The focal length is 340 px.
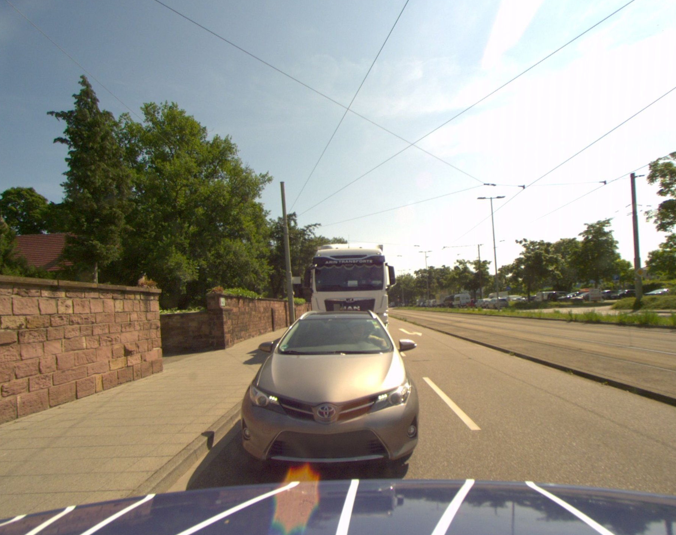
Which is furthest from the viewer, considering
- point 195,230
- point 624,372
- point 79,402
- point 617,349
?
point 195,230

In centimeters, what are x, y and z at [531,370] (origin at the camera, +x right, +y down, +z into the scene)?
(455, 242, 749)

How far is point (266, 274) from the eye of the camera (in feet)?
108

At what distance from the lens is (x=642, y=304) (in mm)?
23773

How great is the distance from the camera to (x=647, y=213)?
20716mm

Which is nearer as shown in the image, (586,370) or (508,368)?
(586,370)

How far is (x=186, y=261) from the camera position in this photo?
24514mm

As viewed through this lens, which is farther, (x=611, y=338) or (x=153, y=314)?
(x=611, y=338)

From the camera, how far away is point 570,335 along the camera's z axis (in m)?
12.7

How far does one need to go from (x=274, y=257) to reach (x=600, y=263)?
37373mm

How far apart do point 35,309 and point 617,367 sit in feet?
35.4

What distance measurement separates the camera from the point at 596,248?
38.0 meters

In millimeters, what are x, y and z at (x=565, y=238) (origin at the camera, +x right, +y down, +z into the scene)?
(49876, -5982, 73139)

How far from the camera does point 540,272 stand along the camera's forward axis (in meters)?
41.6

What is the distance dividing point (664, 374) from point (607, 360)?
1.69 metres

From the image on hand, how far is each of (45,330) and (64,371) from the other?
2.38 feet

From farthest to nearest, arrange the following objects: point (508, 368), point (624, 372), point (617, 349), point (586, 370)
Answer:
point (617, 349), point (508, 368), point (586, 370), point (624, 372)

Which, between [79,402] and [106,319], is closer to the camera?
[79,402]

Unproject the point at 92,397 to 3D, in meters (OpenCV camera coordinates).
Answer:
(-4.30, 2.31, 5.97)

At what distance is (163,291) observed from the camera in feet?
143

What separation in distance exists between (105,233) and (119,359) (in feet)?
36.5

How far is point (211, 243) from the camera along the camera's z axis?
31492 mm

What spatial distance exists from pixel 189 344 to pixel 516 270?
42.3 meters
